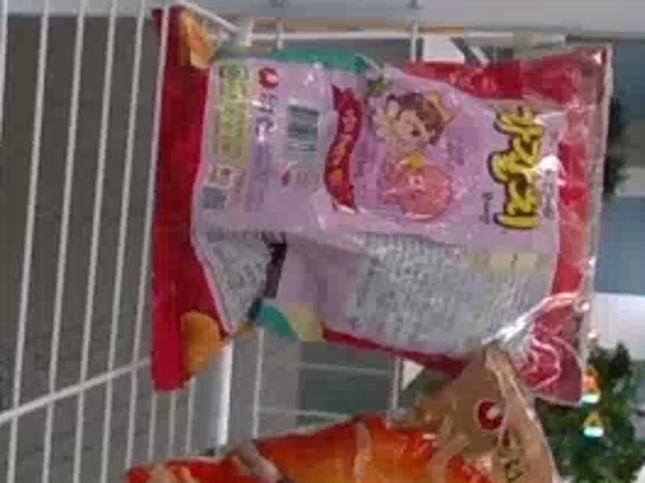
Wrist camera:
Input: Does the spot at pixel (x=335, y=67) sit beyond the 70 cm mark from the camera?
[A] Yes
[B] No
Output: [B]
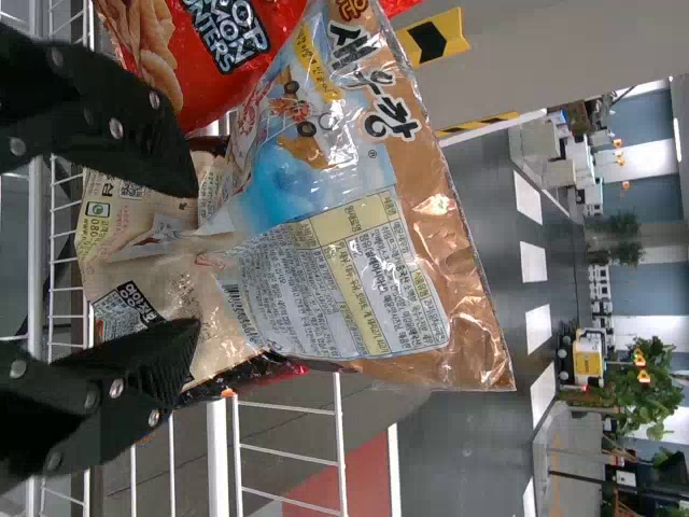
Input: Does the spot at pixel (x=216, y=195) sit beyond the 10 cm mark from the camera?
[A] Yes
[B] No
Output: [A]
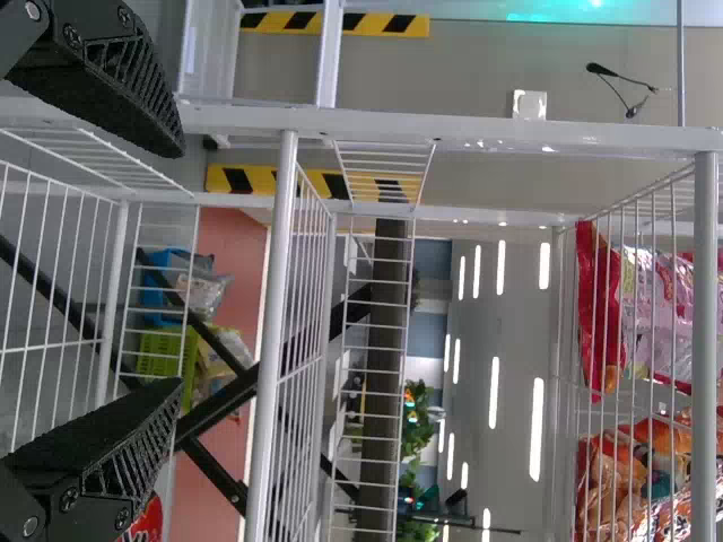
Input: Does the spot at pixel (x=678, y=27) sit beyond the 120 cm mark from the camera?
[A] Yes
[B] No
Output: [A]
